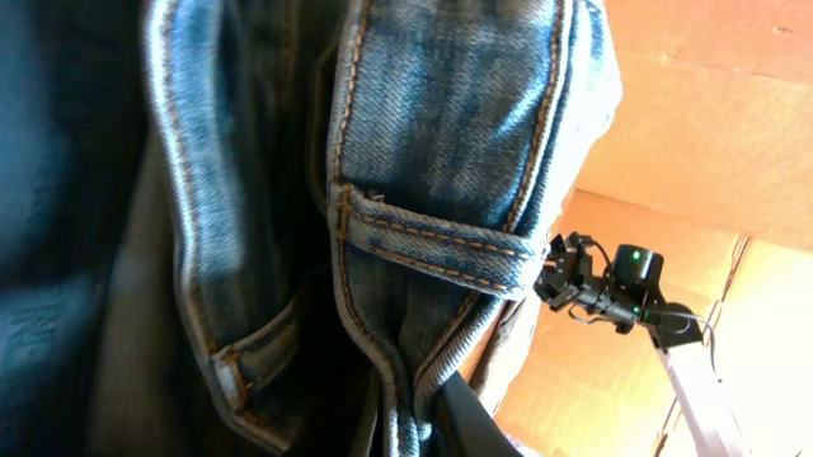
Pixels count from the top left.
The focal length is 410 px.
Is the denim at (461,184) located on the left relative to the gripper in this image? nope
